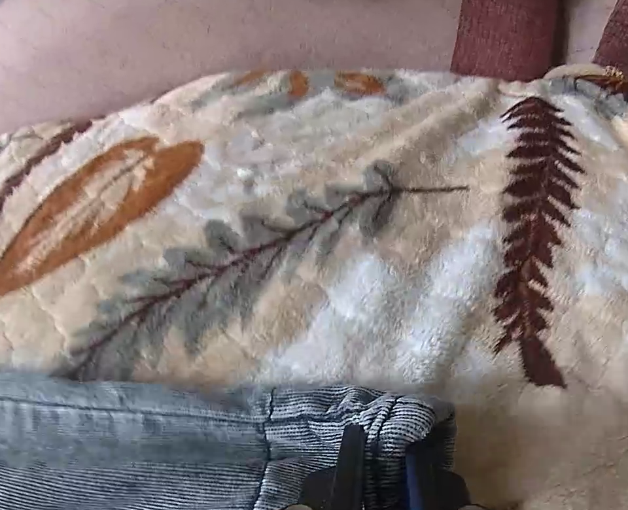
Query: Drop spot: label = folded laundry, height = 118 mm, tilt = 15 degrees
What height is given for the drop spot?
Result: The height given for the drop spot is 118 mm.
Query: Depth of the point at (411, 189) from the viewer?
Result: 19.7 centimetres
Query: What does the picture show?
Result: A piece of blue-grey denim clothing lies on a cream blanket with a leaf pattern, with dark gripper fingers at the bottom edge.
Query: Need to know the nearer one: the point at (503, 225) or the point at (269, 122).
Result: the point at (503, 225)
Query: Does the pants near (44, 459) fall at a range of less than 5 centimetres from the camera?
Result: no
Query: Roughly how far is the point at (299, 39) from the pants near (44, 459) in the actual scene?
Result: 32.5 centimetres
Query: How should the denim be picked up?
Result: Pinch a fold gently and lift.
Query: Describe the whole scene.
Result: A soft cream and white blanket with orange, grey and dark red leaf designs fills most of the view. Folded blue-grey denim lies along the bottom, where a dark gripper is holding or touching it. Behind the blanket are a plain pinkish surface and some dark reddish upright shapes.
